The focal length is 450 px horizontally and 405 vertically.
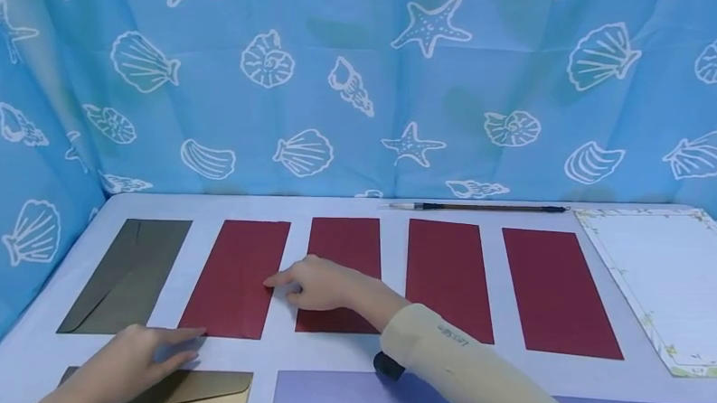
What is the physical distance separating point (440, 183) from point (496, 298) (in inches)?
8.88

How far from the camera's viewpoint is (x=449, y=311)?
0.60m

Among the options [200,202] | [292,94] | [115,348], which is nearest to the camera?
[115,348]

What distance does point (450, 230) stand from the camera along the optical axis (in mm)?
717

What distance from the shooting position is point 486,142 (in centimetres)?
68.5

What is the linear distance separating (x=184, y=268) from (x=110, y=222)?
0.584 feet

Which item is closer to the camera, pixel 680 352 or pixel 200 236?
pixel 680 352

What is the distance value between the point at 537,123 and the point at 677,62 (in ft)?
0.64

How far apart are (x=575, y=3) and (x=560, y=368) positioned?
1.554 ft

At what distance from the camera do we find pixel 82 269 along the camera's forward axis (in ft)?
2.10

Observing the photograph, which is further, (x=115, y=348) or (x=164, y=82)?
(x=164, y=82)

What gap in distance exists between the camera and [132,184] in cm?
76.6

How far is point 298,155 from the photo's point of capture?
2.347ft

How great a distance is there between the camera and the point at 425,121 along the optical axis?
2.185 ft

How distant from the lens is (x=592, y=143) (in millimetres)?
681

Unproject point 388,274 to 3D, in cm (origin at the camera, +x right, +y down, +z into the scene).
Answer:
(4.2, 11.3, 64.4)

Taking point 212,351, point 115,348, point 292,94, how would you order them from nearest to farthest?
point 115,348
point 212,351
point 292,94

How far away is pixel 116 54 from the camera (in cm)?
57.5

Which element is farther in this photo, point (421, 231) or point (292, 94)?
point (421, 231)

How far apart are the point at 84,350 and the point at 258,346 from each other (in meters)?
0.22

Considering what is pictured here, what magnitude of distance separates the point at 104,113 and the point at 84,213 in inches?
7.00

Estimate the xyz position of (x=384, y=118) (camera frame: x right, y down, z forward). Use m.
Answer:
(0.039, -0.137, 0.653)

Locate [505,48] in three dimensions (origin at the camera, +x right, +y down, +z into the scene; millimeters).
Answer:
(190, -220, 569)
